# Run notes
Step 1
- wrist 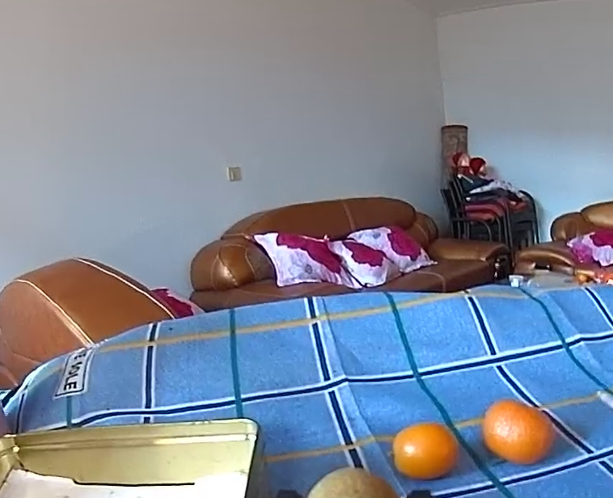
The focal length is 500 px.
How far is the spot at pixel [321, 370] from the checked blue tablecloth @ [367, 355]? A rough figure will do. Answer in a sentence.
I get 4 centimetres.

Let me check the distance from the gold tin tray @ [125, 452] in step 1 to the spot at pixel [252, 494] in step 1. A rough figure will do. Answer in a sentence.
It comes to 11 centimetres.

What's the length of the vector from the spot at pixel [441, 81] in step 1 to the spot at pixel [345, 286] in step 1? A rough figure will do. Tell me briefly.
Just about 307 centimetres.

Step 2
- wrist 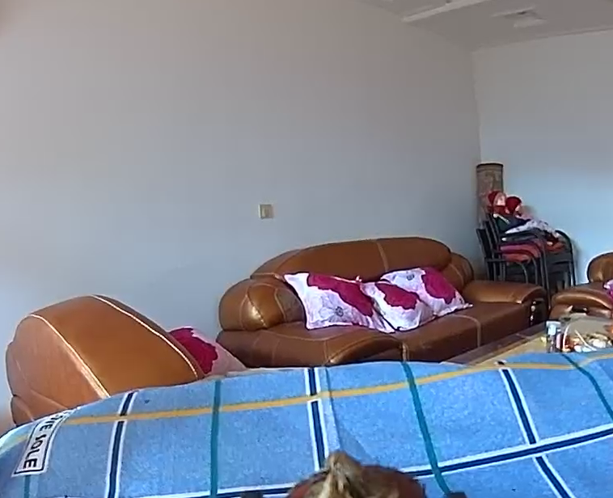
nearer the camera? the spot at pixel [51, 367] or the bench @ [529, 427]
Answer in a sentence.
The bench @ [529, 427] is nearer.

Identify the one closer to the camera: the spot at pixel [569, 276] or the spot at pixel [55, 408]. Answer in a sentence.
The spot at pixel [55, 408] is nearer the lens.

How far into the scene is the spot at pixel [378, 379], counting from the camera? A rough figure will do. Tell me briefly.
Around 37 centimetres.

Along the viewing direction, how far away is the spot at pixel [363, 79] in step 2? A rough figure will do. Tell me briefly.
359 centimetres from the camera.

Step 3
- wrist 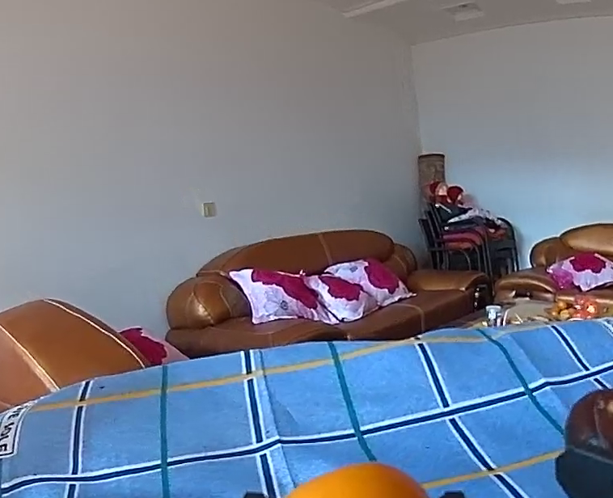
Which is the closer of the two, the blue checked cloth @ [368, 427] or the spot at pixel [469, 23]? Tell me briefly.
Should be the blue checked cloth @ [368, 427].

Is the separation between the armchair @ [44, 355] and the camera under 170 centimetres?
Yes

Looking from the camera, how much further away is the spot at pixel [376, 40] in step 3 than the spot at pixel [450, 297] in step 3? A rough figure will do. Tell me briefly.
Just about 120 centimetres.

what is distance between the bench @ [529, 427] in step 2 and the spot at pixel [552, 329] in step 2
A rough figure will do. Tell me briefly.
Around 160 centimetres, point to point.

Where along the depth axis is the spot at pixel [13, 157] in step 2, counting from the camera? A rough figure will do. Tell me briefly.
Estimated at 207 centimetres.

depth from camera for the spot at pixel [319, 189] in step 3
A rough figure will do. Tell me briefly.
Looks like 371 centimetres.

